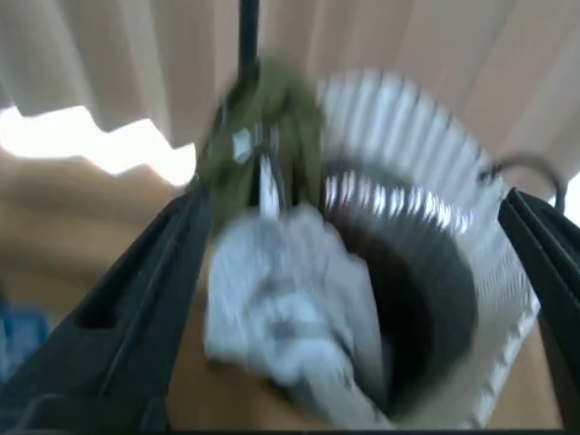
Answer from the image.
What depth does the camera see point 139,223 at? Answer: 0.866 meters
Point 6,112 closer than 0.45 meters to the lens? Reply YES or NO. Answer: NO
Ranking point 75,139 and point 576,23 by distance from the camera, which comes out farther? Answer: point 75,139
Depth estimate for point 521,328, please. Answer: 0.376 meters
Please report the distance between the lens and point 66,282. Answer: 0.781 meters
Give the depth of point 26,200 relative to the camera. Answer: 0.870 meters
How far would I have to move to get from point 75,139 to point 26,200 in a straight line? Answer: 0.185 meters
